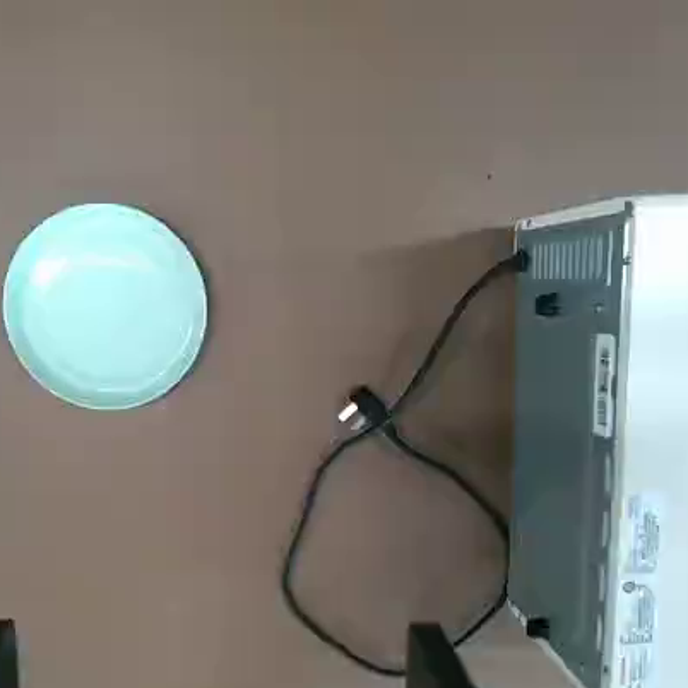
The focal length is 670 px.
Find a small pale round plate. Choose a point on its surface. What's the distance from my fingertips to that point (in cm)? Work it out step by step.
Where the fingertips would meet: at (216, 634), depth ≈ 15.6 cm
Small pale round plate: at (105, 290), depth ≈ 60.7 cm
Forward = object depth - fingertip depth = 60.7 - 15.6 = 45.1 cm
Right of the fingertips ≈ -12.5 cm
Down from the fingertips ≈ -16.8 cm
Distance = sqrt(forward^2 + right^2 + down^2) = sqrt(45.1^2 + (-12.5)^2 + (-16.8)^2) = 49.7 cm
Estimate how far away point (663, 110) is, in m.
0.578
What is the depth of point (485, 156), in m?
0.587
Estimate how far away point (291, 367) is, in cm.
62.8
